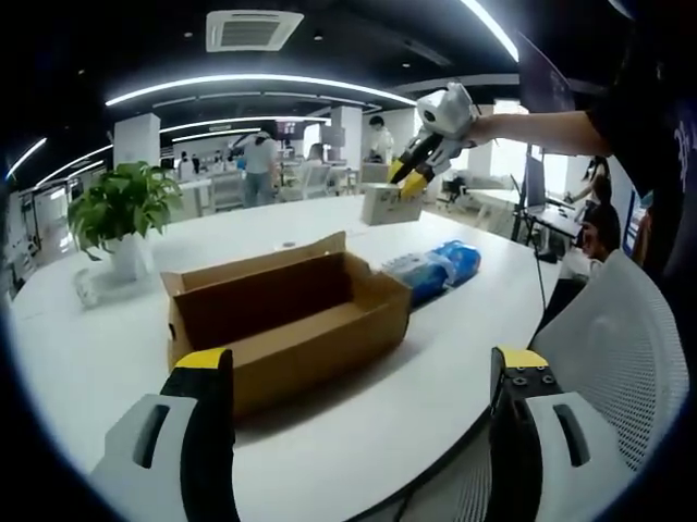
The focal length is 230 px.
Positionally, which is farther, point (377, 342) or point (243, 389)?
point (377, 342)

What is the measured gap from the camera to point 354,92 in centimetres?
501.5

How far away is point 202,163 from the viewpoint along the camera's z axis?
4.839m

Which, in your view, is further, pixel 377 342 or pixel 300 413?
pixel 377 342

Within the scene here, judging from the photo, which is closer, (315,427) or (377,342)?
(315,427)

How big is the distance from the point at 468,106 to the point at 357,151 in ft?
21.677

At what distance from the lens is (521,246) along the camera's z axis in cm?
70.1

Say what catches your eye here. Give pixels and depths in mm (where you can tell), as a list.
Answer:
- blue-and-white soft pack (438, 266): 427 mm
- shoe box (285, 315): 347 mm
- white table (327, 447): 168 mm
- white mesh chair (616, 360)
- potted plant (122, 213)
- small white carton (389, 202): 352 mm

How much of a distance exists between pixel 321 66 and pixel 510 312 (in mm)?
4953

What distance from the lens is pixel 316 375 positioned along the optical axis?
0.227 meters

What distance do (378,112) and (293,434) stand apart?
24.581ft

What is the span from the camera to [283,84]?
3998 mm

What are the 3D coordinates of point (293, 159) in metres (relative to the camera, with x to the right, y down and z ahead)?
(-0.939, -1.348, 3.063)

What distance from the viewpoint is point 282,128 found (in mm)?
3105

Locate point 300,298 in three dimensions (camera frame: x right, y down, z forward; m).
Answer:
(-0.093, 0.074, 0.357)

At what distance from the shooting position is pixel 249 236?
2.275 ft

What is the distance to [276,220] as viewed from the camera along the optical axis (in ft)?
2.836

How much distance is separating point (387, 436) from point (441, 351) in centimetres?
15.3
